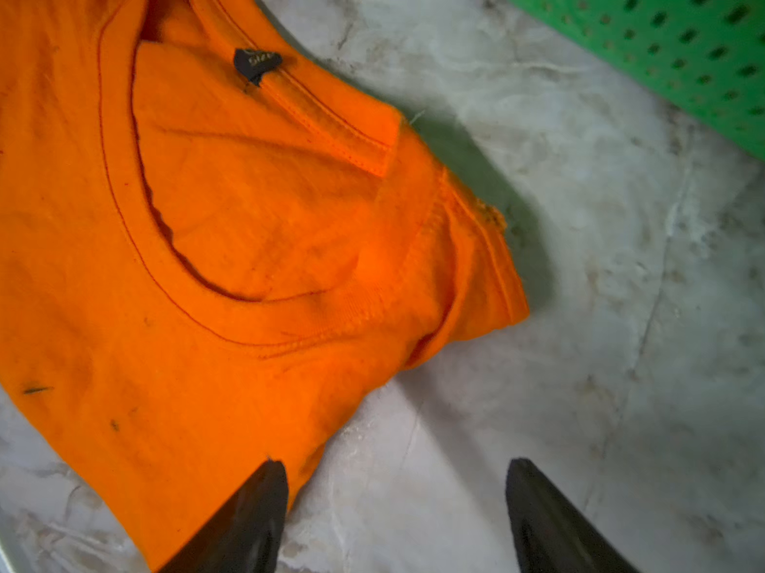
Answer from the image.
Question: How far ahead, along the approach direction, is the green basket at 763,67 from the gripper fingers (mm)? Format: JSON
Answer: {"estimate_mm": 23}

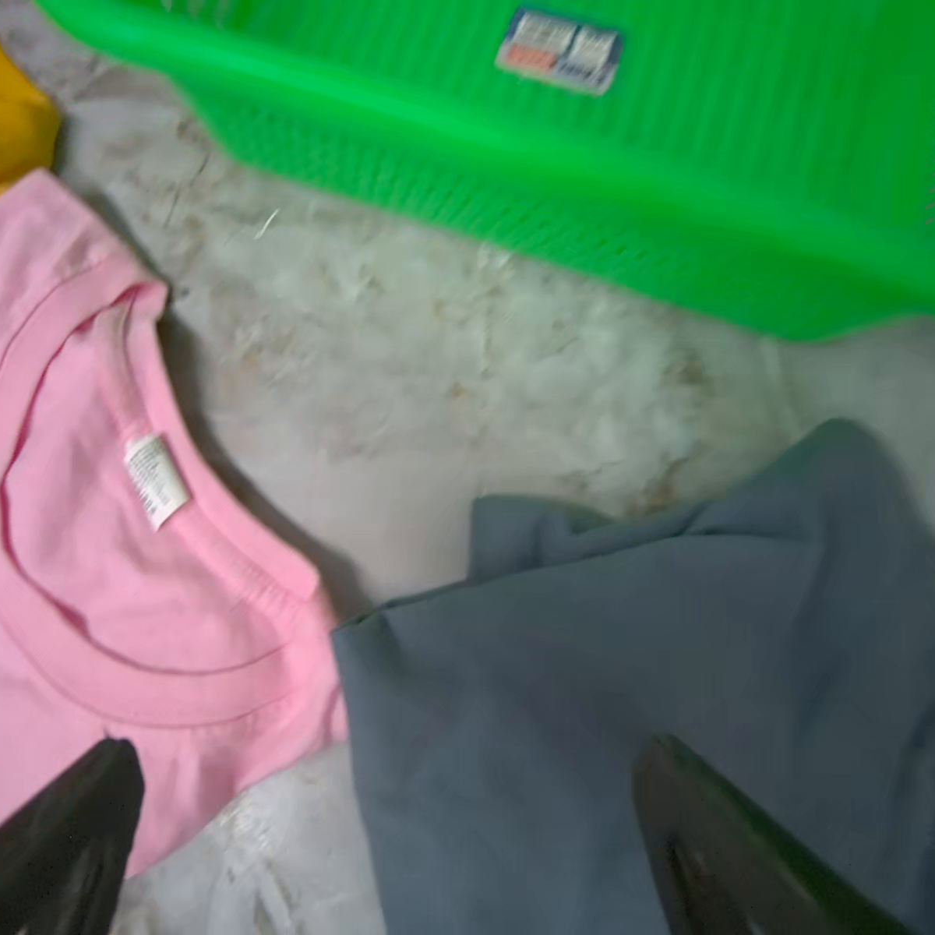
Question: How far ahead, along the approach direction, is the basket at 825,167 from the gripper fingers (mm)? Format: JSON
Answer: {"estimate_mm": 205}

